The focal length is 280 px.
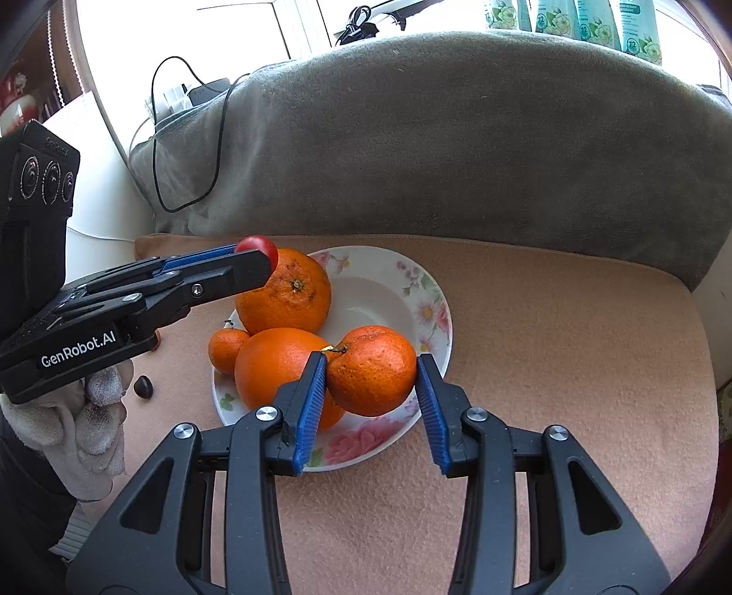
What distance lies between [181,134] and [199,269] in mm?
255

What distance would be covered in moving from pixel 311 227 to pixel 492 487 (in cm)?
26.5

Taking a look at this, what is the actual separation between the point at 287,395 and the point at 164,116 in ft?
1.334

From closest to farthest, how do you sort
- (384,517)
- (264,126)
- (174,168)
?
1. (384,517)
2. (264,126)
3. (174,168)

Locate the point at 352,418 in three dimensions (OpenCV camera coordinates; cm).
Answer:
(-1.0, 7.8, 15.8)

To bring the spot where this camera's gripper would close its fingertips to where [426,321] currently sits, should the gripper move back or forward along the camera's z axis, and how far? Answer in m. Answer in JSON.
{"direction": "forward", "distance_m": 0.053}

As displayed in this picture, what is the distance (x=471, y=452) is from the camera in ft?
0.214

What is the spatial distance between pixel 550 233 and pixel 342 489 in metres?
0.242

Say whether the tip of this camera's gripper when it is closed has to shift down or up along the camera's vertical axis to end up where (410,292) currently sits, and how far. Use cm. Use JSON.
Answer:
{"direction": "up", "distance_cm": 3.4}

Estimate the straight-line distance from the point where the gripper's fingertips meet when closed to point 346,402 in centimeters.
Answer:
2.6

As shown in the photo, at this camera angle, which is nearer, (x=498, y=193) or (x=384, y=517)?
(x=384, y=517)

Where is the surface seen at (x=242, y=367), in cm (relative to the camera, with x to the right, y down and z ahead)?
(-7.3, 4.5, 14.8)

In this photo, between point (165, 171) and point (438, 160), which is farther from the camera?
point (165, 171)

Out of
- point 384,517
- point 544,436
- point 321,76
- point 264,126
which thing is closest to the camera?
point 544,436

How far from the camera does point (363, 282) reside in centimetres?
23.0

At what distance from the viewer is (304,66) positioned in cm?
16.2

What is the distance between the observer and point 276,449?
0.217ft

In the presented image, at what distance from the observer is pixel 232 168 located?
25.6cm

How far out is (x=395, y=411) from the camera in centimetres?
14.6

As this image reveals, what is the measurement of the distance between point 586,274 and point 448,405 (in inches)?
7.54

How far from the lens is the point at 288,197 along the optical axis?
24.3 cm

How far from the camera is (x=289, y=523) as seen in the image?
12.5 cm

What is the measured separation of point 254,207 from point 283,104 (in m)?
0.116

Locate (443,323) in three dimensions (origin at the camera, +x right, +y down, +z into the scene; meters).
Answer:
(0.046, 0.021, 0.169)

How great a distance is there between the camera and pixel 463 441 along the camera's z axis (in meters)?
0.069

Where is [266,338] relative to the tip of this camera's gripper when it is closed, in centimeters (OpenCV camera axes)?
(-6.0, -0.8, 2.4)

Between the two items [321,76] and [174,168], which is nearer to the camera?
[321,76]
